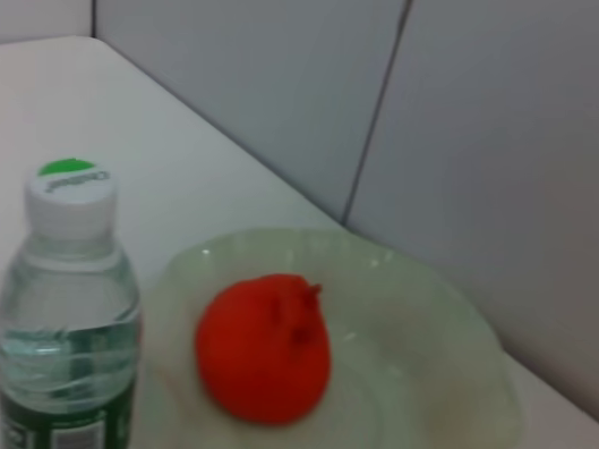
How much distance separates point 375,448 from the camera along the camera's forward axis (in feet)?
1.304

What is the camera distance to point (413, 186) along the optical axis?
0.511 metres

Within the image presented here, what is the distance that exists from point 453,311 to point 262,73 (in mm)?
278

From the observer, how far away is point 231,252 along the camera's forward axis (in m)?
0.435

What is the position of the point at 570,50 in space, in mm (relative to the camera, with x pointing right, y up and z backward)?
(156, 100, -398)

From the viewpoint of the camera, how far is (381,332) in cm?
45.7

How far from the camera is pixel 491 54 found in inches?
17.07

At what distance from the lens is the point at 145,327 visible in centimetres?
37.1

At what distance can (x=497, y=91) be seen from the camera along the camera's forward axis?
17.25 inches

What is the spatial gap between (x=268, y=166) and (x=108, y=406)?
1.190ft

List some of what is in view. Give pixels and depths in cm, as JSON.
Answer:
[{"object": "bottle", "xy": [68, 329], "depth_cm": 26.9}]

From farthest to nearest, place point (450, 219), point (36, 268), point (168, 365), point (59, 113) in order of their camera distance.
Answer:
point (59, 113)
point (450, 219)
point (168, 365)
point (36, 268)

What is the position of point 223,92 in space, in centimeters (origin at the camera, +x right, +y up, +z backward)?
(-7.2, 12.5, -64.6)

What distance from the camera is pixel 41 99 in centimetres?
64.8

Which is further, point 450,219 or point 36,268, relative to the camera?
point 450,219

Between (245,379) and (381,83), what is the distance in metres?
0.246

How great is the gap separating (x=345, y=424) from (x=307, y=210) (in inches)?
8.66

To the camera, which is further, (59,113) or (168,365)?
(59,113)
